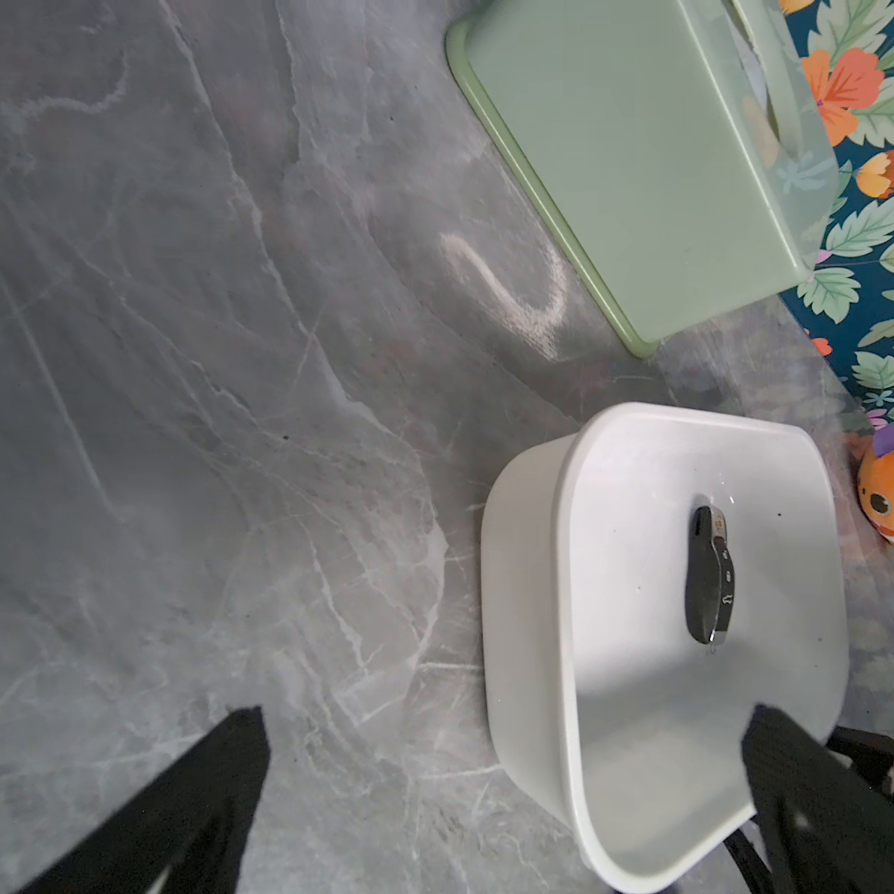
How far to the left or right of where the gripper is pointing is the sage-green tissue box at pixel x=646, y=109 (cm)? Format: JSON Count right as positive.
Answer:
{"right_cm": 5.6}
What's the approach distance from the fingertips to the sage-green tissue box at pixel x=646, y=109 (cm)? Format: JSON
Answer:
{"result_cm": 19.0}
